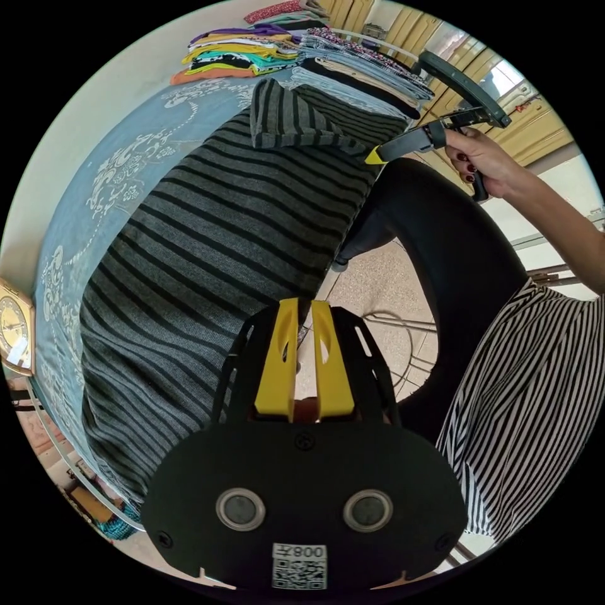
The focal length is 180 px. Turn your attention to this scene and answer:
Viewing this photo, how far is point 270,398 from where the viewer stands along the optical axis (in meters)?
0.064

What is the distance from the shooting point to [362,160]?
0.227 meters

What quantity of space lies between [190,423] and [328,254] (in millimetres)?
316

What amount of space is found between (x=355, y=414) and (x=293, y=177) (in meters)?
0.271

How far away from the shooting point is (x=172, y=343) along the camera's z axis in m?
0.191

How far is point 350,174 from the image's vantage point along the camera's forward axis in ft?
0.739

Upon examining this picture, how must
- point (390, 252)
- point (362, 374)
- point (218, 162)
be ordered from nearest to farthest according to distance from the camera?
point (362, 374)
point (218, 162)
point (390, 252)

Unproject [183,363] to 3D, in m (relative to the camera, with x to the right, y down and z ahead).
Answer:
(-0.161, 0.074, 0.197)

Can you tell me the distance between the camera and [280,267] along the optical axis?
0.691ft

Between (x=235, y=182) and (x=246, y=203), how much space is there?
1.68 inches

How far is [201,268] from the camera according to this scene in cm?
19.6

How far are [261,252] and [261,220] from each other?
0.137 feet

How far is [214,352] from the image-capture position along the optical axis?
202 millimetres

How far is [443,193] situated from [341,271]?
1.966 feet

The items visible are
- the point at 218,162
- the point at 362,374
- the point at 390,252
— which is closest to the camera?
the point at 362,374

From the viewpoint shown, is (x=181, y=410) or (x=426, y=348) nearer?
(x=181, y=410)

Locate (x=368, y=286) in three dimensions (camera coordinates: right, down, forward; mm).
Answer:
(321, -110, 855)

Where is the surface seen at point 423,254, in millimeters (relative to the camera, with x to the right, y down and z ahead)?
(206, -93, 259)

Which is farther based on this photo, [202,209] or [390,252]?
[390,252]

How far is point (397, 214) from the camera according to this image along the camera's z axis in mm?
273

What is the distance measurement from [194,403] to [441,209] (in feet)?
1.567

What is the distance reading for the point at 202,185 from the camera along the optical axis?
192 millimetres

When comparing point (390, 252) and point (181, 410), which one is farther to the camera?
point (390, 252)
